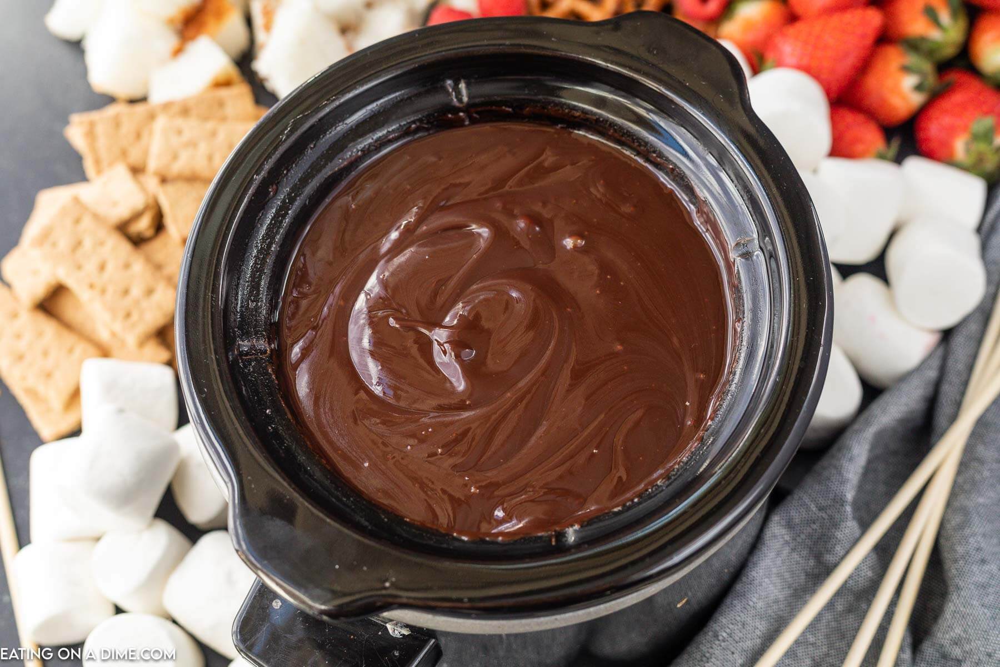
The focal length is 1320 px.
Quick one: the strawberry with green leaves located at (827, 46) or the graham cracker located at (137, 123), which is bigger?

graham cracker

How wide does the hand have to open to take the strawberry with green leaves located at (827, 46) (cm)? Just the number.

3.1

How wide does the marshmallow located at (209, 591) measure (cm)? Just the number.

2.8

